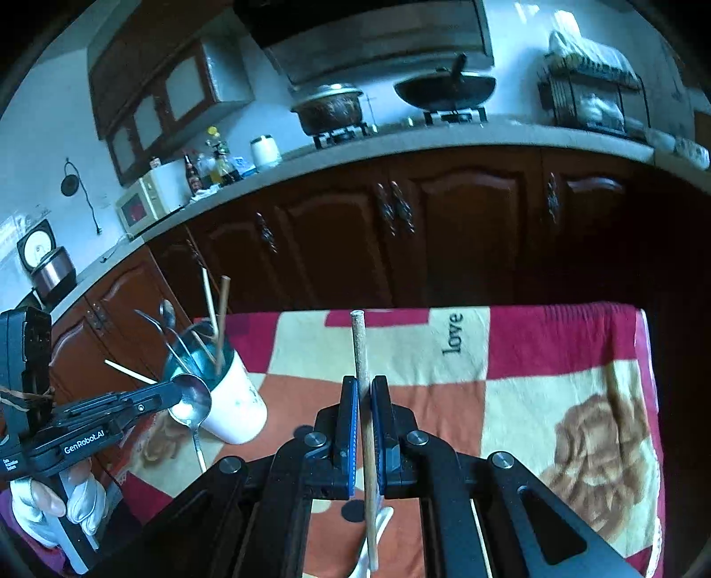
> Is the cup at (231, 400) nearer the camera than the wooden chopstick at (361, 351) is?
No.
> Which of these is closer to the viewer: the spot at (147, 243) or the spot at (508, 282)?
Between the spot at (147, 243) and the spot at (508, 282), the one closer to the camera is the spot at (508, 282).
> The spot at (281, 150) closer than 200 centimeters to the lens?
Yes.
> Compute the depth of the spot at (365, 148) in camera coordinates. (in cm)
From the viewpoint of this photo, the spot at (365, 148) is 57 centimeters away.
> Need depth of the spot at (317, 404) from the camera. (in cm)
From the lens, the spot at (317, 404) is about 37 centimeters away.
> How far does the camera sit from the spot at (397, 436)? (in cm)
Relative to the camera, the spot at (397, 436) sits at a depth of 8 centimeters.
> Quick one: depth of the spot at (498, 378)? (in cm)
The camera sees the spot at (498, 378) at a depth of 31 centimeters.
